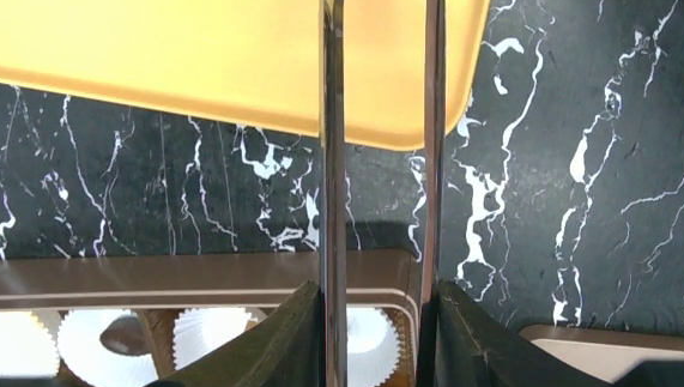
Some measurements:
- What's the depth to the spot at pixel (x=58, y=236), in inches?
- 14.1 inches.
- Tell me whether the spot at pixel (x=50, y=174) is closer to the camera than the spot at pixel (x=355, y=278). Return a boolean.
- False
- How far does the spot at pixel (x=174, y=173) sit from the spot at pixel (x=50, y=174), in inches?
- 3.2 inches.
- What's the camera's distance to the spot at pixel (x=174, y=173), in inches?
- 12.9 inches.
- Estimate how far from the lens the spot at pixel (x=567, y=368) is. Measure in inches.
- 3.1 inches.
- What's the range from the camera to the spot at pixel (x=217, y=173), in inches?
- 12.8 inches.
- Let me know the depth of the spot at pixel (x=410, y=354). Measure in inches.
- 12.1 inches.
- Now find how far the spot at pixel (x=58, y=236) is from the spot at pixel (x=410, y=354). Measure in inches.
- 9.6 inches.
